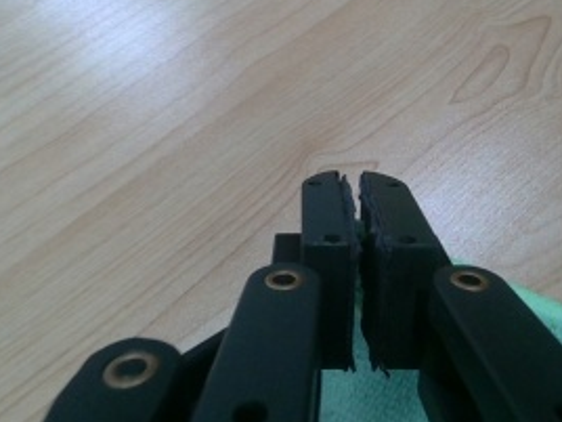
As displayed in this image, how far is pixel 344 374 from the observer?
10.4 cm

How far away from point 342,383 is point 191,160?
90 mm

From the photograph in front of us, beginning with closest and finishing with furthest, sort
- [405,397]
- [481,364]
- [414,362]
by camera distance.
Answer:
[481,364], [414,362], [405,397]

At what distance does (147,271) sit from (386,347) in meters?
0.082

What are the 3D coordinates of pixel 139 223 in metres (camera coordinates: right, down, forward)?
(-0.045, 0.004, 0.148)

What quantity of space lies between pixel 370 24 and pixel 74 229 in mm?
133

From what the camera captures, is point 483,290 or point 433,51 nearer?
point 483,290

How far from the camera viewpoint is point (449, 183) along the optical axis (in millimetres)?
143

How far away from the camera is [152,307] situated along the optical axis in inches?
5.29

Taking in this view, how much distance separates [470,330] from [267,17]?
0.162 metres

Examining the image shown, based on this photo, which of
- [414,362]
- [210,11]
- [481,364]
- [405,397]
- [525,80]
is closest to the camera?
[481,364]

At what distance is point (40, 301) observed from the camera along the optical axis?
0.139 m

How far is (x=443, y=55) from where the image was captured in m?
0.169

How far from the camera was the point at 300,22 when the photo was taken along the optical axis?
7.30 inches

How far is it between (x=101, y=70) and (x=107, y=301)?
3.76 inches

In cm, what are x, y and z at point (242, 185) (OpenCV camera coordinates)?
(-1.2, -0.8, 15.1)

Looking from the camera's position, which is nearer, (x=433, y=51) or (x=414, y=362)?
(x=414, y=362)

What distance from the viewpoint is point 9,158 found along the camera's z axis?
0.167 m

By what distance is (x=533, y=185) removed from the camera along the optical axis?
13.9cm

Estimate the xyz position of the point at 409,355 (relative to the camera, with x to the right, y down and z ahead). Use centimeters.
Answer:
(2.5, 2.8, 8.5)

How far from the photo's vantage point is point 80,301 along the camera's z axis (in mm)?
138

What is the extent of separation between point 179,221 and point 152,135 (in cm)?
3.7
